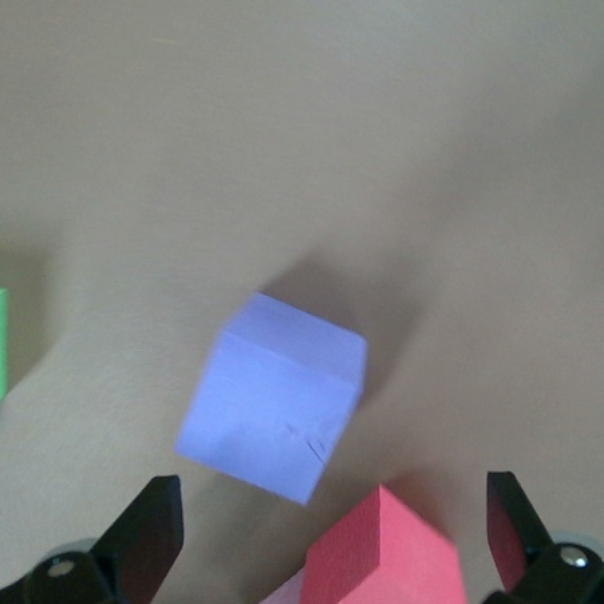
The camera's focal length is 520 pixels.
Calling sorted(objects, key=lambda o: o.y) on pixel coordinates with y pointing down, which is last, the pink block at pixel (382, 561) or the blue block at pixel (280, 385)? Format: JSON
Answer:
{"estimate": "the pink block"}
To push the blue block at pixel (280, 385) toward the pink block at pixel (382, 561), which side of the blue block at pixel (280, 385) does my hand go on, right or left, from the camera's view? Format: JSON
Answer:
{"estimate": "left"}
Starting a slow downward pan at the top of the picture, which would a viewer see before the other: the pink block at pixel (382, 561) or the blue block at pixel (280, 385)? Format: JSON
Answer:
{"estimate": "the blue block"}
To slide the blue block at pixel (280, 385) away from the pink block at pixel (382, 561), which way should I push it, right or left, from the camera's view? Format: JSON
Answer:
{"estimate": "left"}
